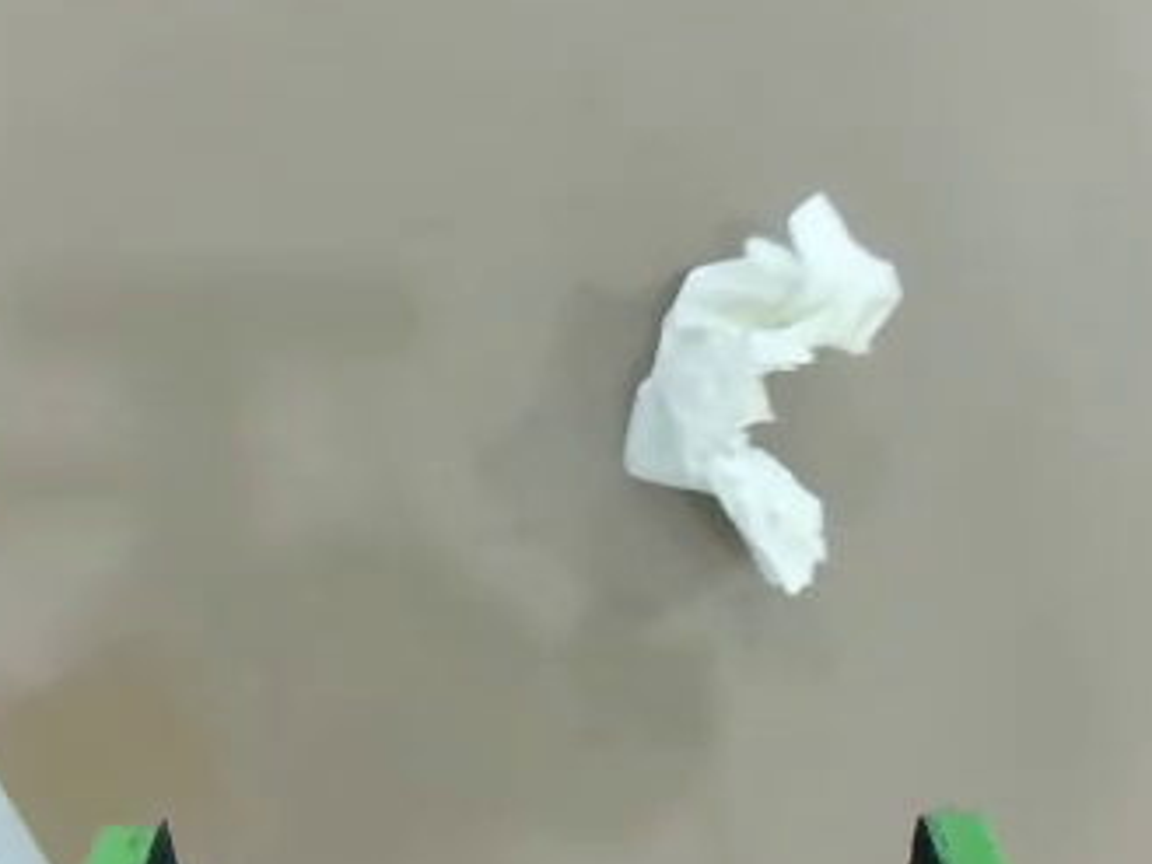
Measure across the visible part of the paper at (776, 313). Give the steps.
Actual size ≈ 6.0 cm
Edge pixels: (722, 504), (809, 201)
Apparent size = √((809 - 722)² + (504 - 201)²) = 315 px
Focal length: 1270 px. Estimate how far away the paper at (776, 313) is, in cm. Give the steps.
Depth = focal length × actual size / apparent size = 1270 × 6.0 / 315 = 24.2 cm
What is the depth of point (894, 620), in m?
0.281
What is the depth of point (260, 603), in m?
0.252
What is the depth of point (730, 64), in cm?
26.9
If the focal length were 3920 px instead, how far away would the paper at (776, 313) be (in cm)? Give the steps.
Depth = focal length × actual size / apparent size = 3920 × 6.0 / 315 = 74.7 cm
